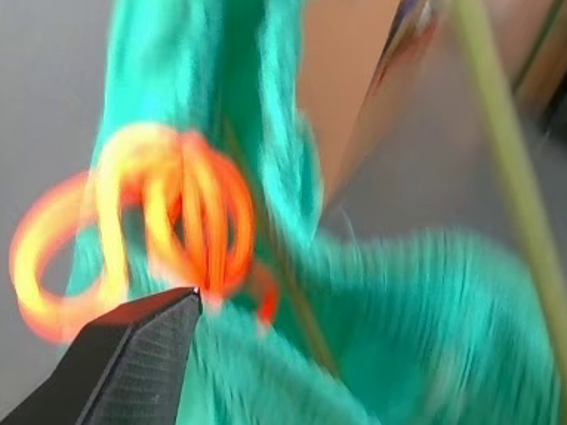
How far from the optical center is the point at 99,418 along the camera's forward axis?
6.7 centimetres

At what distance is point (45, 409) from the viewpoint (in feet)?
0.226

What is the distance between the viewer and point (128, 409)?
74mm

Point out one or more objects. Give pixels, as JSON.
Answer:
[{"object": "thin olive wire", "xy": [518, 190]}]

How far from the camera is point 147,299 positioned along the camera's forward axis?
0.338 feet

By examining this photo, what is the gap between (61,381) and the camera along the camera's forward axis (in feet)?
0.239

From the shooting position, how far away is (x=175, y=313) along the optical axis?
9.6cm
